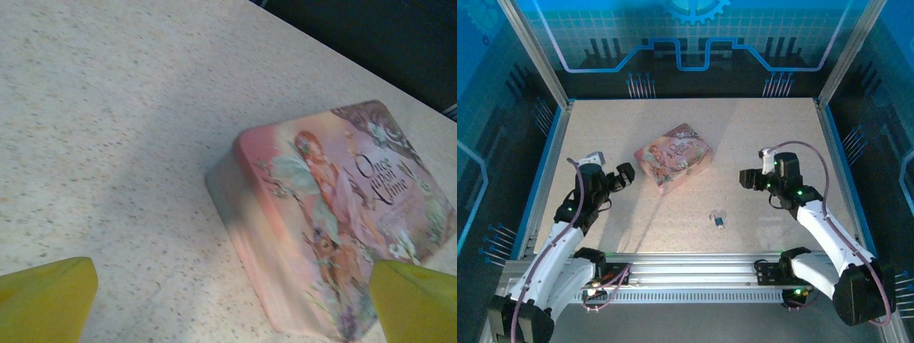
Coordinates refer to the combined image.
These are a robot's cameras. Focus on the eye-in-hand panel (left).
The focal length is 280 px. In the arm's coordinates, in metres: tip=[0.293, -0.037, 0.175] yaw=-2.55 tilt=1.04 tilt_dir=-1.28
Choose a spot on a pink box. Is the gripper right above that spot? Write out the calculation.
Pink box: pixel (335, 215)
Spot straight below the gripper: (141, 300)
Error right in the picture ≈ 0.136 m
Error up in the picture ≈ 0.066 m
Picture right, in the arm's axes = (cos(yaw), sin(yaw)) = (cos(-2.55), sin(-2.55)) = (-0.830, -0.558)
Picture up, in the arm's axes = (-sin(yaw), cos(yaw)) = (0.558, -0.830)
Move = error right * picture right + error up * picture up = 0.136 * (-0.830, -0.558) + 0.066 * (0.558, -0.830) = (-0.076, -0.131) m
New position = tip + move = (0.293, -0.037) + (-0.076, -0.131) = (0.217, -0.168) m
Distance to move = sqrt((-0.076)^2 + (-0.131)^2) = 0.151 m
Lined up (within 0.02 m)? 0.151 >= 0.02, so no
